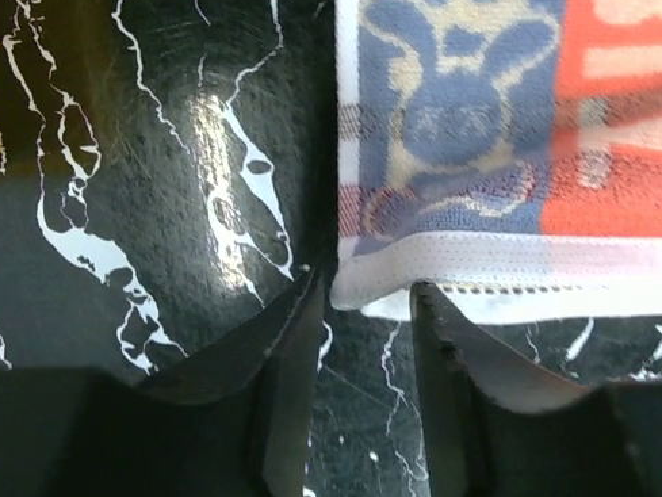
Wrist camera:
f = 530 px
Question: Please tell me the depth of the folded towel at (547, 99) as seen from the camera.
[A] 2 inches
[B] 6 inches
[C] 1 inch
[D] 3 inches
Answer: B

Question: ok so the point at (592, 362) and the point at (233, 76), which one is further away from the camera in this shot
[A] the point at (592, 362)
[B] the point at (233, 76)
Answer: A

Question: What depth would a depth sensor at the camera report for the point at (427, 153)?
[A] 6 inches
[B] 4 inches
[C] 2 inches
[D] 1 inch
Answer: A

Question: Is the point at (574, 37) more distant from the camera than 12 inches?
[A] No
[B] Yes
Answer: A

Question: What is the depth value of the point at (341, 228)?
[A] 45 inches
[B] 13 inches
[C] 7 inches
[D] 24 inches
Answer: C

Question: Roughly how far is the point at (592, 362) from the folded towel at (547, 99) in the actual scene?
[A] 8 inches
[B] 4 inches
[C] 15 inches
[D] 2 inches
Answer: B

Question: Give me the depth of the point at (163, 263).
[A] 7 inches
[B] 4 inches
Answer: A

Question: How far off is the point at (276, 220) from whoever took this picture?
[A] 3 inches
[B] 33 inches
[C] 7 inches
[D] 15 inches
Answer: C

